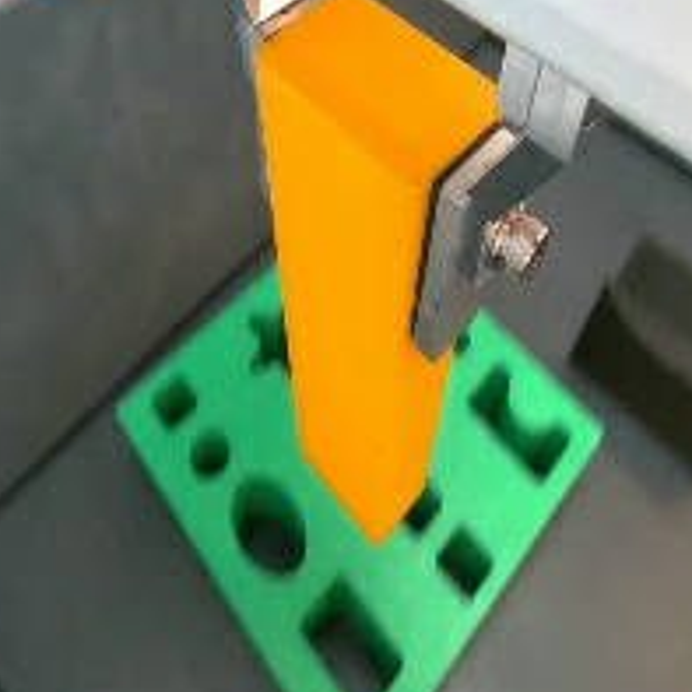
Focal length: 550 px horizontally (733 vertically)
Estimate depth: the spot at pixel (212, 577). about 361 millimetres
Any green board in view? yes
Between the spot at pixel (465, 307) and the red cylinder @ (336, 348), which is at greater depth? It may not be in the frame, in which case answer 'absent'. absent
